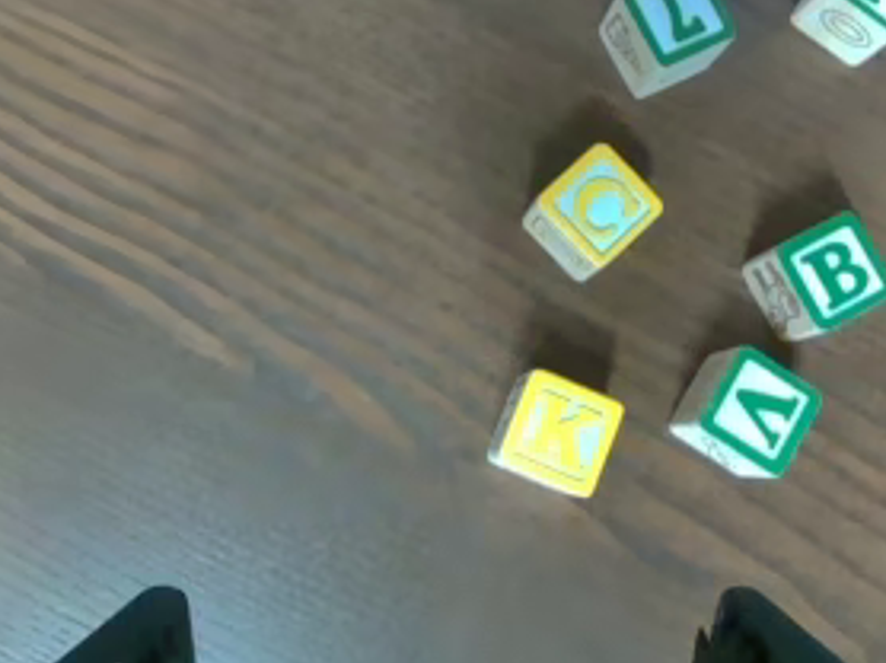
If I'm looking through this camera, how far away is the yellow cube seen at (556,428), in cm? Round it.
31
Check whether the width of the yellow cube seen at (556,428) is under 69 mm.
Yes
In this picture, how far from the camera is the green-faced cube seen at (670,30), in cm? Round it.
33
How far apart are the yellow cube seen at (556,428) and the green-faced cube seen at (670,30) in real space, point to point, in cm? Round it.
13
